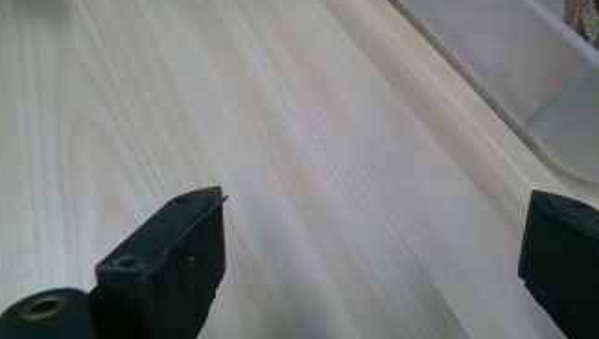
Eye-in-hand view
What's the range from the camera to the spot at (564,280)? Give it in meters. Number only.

0.075

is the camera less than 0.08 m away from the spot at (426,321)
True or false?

false

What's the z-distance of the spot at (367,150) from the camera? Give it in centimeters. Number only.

15.2

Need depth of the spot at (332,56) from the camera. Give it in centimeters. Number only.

17.9

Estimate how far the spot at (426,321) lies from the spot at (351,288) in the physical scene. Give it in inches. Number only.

1.0

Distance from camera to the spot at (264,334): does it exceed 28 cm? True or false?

false

